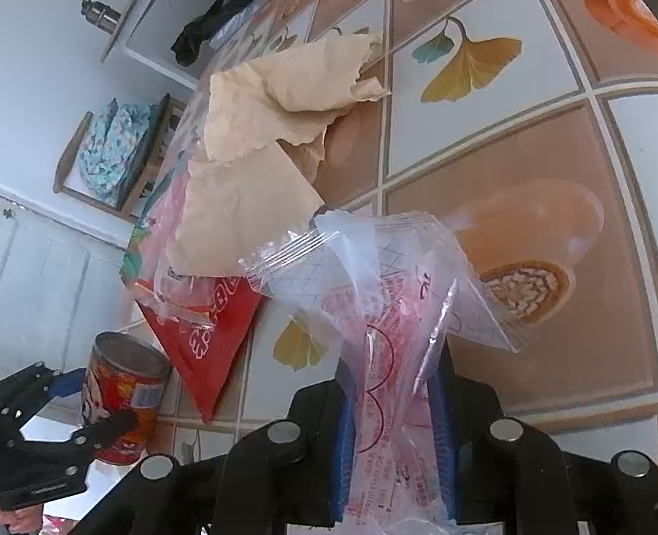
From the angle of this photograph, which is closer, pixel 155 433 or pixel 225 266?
pixel 225 266

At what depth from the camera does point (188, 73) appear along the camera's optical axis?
1343mm

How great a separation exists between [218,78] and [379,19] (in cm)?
11.9

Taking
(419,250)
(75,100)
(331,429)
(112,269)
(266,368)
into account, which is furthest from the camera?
(112,269)

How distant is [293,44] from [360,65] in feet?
0.578

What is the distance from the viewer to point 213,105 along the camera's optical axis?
269 millimetres

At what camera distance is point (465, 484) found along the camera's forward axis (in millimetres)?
62

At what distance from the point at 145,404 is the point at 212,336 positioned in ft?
0.315

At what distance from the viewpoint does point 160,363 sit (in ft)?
0.991

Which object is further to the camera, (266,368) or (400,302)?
(266,368)

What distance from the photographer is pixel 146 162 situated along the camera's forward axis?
1.338m

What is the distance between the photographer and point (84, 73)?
158.7cm

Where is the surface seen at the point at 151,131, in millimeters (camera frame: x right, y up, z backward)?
(-663, 483, -1400)

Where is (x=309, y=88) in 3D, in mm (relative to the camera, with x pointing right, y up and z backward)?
(-14, 108, -240)

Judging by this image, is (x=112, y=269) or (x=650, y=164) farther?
(x=112, y=269)

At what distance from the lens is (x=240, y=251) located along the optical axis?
0.765 ft

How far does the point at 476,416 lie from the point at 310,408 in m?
0.035

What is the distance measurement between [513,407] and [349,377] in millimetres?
48

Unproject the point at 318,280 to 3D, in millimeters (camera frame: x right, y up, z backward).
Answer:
(-3, -3, -108)

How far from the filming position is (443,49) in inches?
7.09

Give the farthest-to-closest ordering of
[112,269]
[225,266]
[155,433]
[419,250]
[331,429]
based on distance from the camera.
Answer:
[112,269] > [155,433] > [225,266] > [419,250] > [331,429]

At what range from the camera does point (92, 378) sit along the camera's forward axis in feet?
0.889

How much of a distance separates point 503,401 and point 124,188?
1635mm
